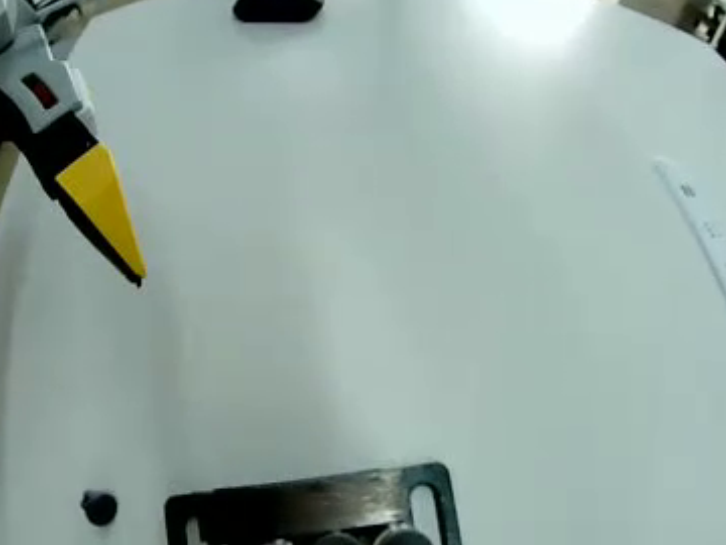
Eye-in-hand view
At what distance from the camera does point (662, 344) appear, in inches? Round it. 9 in
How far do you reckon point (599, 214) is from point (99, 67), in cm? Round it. 50 cm
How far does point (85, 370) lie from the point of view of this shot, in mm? 200 mm
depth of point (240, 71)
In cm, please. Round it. 35 cm
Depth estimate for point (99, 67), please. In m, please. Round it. 0.37 m
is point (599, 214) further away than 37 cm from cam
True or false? false
